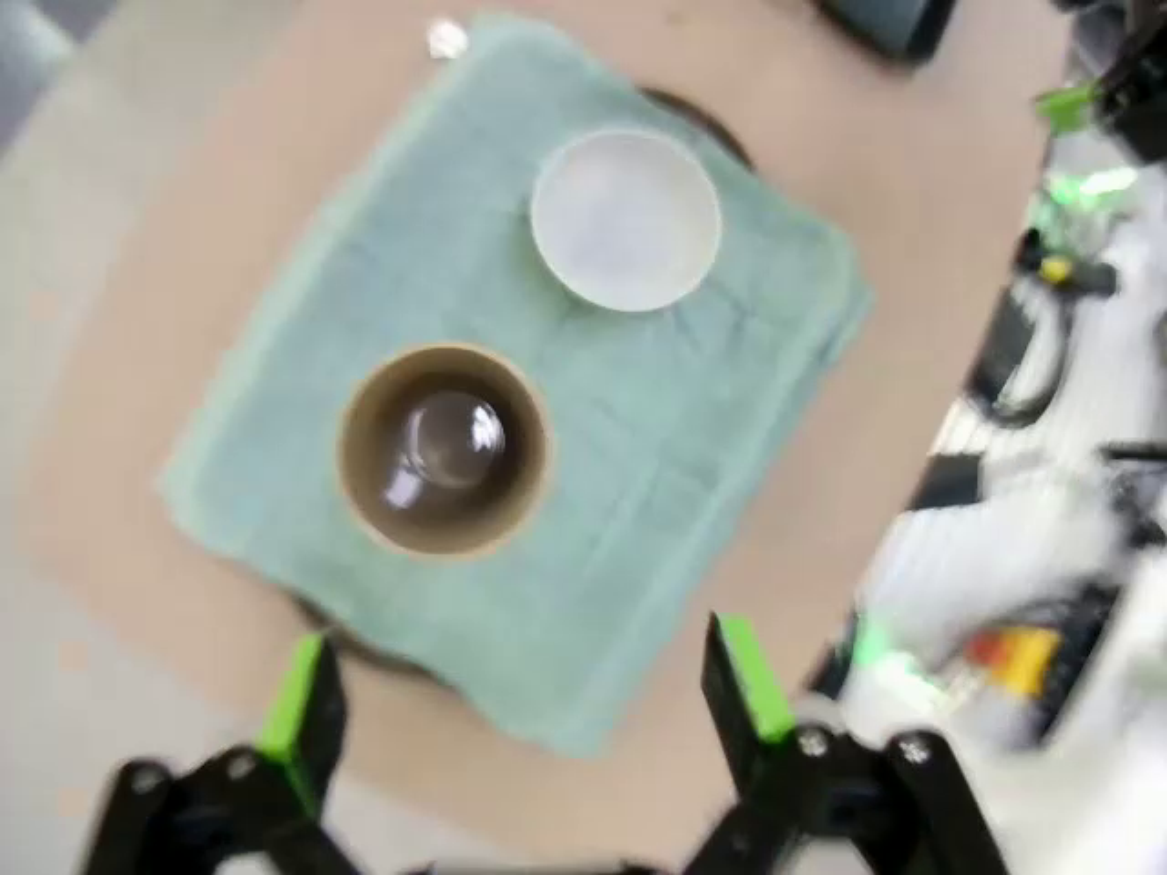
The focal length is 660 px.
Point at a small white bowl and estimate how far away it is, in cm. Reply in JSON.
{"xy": [626, 210], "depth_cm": 38.8}
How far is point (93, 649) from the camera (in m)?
0.386
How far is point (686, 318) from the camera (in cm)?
43.2
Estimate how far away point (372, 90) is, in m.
0.396
